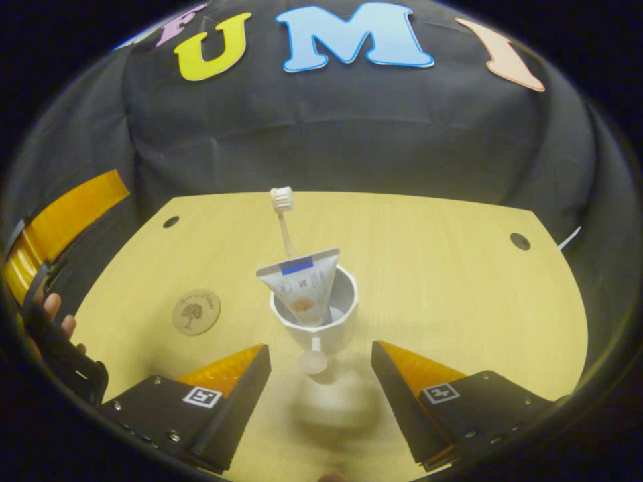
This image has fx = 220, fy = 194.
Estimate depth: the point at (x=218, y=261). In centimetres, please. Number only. 36.1
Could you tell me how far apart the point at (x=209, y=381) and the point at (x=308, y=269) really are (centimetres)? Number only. 9.2
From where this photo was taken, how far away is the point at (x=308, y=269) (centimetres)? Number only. 12.2
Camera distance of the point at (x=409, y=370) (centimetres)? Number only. 9.1
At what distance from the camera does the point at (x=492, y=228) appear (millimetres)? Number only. 360
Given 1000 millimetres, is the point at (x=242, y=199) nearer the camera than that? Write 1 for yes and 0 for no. 1
